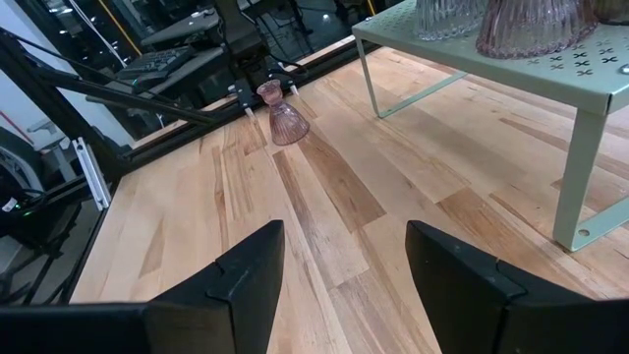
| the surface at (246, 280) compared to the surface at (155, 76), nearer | the surface at (246, 280) |
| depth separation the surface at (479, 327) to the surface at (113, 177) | 618mm |
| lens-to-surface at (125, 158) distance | 698mm |
